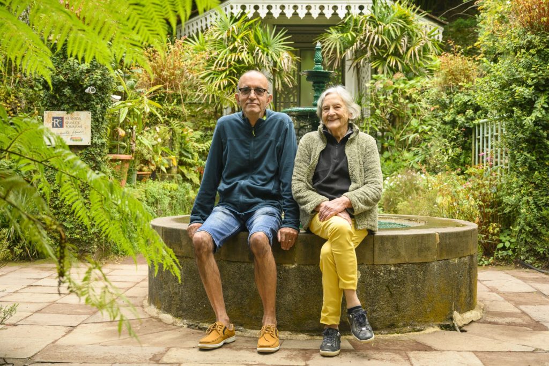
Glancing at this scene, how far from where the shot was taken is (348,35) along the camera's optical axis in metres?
10.9

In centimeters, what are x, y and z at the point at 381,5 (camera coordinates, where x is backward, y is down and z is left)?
(-1127, -367, -222)

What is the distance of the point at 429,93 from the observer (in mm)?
8703

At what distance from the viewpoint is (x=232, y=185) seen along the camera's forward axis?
3438 mm

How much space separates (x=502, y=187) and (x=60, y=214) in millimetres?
4558

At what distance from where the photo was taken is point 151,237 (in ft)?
4.11

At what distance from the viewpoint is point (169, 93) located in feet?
35.7

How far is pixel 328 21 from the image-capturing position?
495 inches

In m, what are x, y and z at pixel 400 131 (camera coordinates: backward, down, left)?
(-10.48, -1.00, -2.42)

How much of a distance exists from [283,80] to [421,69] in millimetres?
2837

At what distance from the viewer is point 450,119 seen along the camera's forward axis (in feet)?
25.2

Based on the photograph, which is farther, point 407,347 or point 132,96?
point 132,96

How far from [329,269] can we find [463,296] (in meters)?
1.12

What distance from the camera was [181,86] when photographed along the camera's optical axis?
35.6ft

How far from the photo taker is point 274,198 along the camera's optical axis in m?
3.46

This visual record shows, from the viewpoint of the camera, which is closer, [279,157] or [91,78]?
[279,157]

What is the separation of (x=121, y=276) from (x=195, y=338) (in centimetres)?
209

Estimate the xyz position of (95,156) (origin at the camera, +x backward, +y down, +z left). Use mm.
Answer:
(-5480, -269, 1797)

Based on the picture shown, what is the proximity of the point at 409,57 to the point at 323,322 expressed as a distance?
8931 millimetres

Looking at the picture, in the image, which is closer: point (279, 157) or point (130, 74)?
point (279, 157)

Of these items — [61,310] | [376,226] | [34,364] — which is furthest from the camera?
[61,310]

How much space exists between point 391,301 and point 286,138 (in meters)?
1.20

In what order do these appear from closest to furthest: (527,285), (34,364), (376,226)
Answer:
(34,364)
(376,226)
(527,285)
